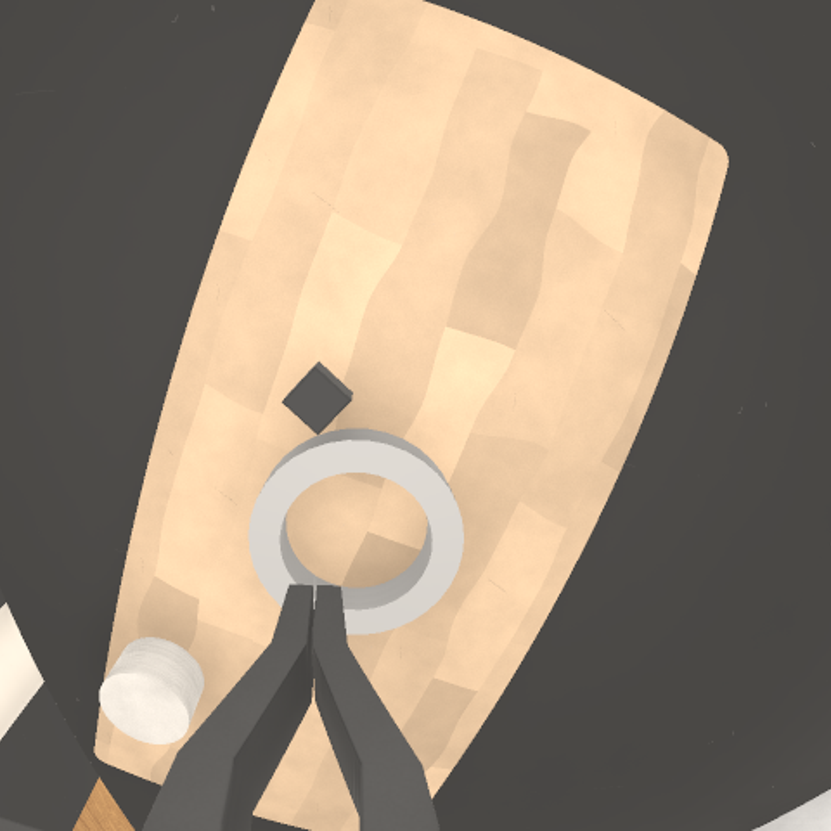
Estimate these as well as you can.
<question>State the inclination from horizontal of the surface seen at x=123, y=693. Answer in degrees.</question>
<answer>roughly 0°</answer>
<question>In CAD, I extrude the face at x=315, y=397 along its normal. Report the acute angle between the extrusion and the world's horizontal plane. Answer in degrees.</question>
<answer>roughly 90°</answer>
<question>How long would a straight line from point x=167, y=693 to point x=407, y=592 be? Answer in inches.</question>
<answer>roughly 5.9in</answer>
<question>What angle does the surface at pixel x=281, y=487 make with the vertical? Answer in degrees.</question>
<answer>roughly 89°</answer>
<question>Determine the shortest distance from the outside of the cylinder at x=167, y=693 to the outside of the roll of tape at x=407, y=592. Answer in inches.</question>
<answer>roughly 3.3in</answer>
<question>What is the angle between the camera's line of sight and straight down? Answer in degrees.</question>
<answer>roughly 13°</answer>
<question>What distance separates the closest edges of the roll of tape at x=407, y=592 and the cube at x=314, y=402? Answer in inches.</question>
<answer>roughly 0.2in</answer>
